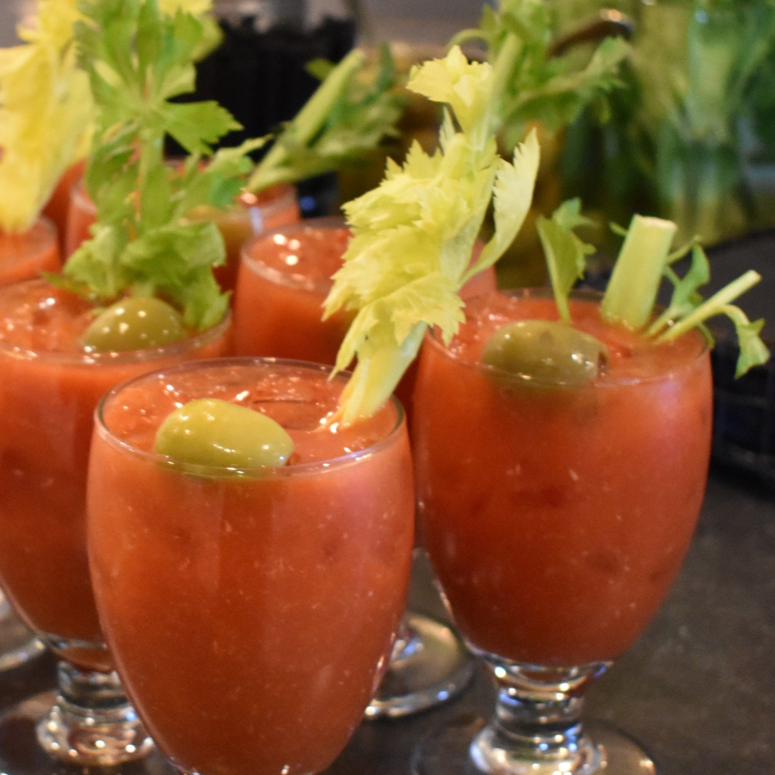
(1) What distance separates the glass rim at (246, 473) from the camera? A rough figure will do. Reply in plain English.
Solution: The range from the camera to the glass rim at (246, 473) is 0.51 meters.
(2) Measure longest side of the glass rim at (246, 473). A rough figure will do. Reply in plain English.
Solution: In real life, the glass rim at (246, 473) is about 0.07 meters long.
(3) Tell me the distance from the camera to the pale green celery leaf at (510, 203). A rough figure will do. Reply in plain English.
Solution: From the lens, the pale green celery leaf at (510, 203) is about 0.53 meters away.
(4) So how far away from us is the green olive at (222, 437) in this picture? A rough figure will do. Reply in plain English.
Solution: The camera sees the green olive at (222, 437) at a depth of 0.52 meters.
(5) Before I go further, how long is the pale green celery leaf at (510, 203)? A rough figure will do. Reply in plain English.
Solution: Measured end to end, the pale green celery leaf at (510, 203) is approximately 0.04 meters.
(6) Camera-to-red tomato juice drink at (251, 648) range? A rough figure will do. Reply in plain English.
Solution: The depth of the red tomato juice drink at (251, 648) is 0.53 meters.
(7) How far from the glass rim at (246, 473) is the green olive at (222, 437)? A rough figure will do. Reply in plain English.
Solution: As the crow flies, the green olive at (222, 437) to the glass rim at (246, 473) is 0.01 meters.
